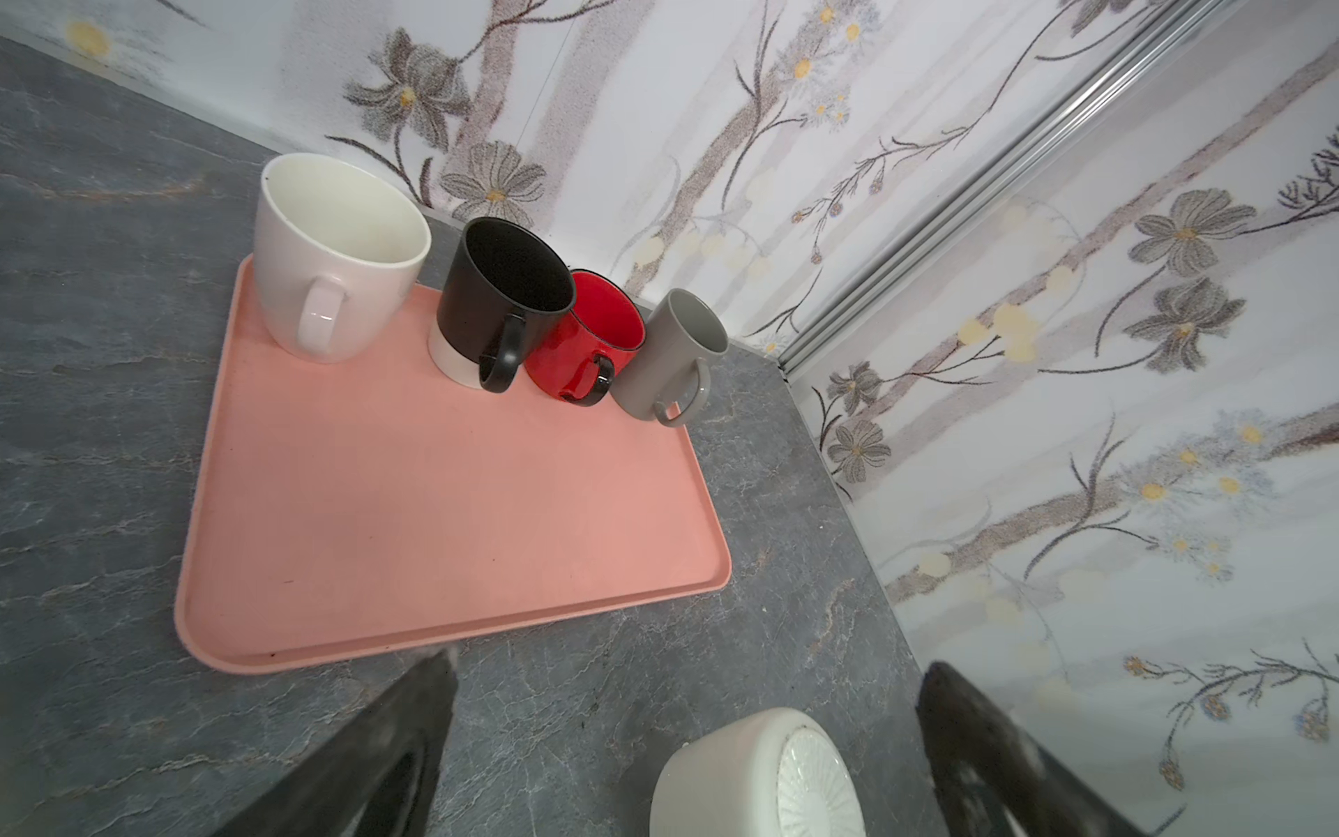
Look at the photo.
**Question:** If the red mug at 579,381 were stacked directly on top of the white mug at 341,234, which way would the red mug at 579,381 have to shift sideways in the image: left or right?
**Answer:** Left.

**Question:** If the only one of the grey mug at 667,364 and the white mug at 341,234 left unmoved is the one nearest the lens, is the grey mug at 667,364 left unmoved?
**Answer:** No.

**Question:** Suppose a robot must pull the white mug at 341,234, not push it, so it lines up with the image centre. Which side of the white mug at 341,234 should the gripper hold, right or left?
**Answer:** Right.

